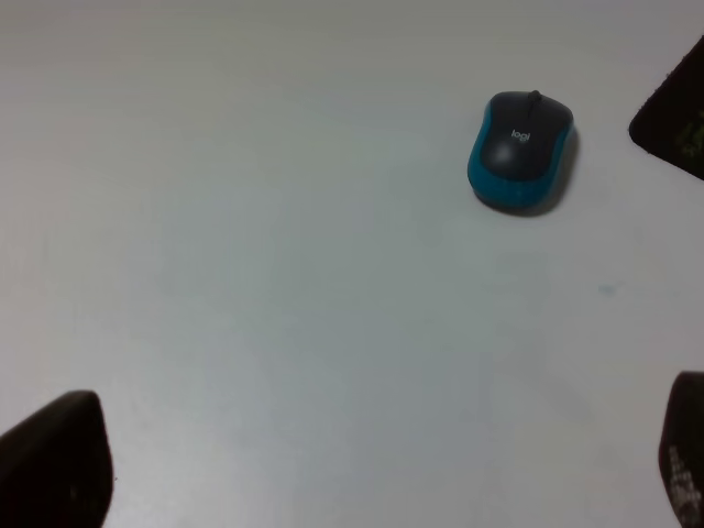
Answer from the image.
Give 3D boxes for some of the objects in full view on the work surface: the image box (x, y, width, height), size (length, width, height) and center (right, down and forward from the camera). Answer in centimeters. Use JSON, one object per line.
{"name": "blue black computer mouse", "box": [468, 91, 105, 118], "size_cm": [7.1, 5.3, 4.2], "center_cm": [10.5, -6.9, 42.8]}

